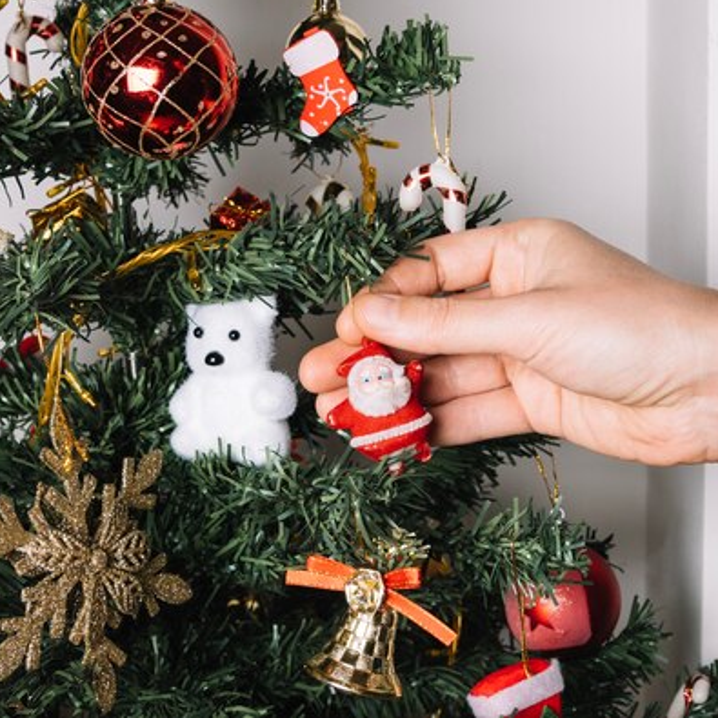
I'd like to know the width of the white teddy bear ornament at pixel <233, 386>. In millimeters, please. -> 42 mm
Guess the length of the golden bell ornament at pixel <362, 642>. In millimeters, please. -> 45 mm
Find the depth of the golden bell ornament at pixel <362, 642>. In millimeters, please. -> 608 mm
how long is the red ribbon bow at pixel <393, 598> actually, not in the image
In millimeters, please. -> 63 mm
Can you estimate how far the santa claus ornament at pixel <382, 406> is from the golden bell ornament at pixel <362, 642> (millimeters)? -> 85 mm
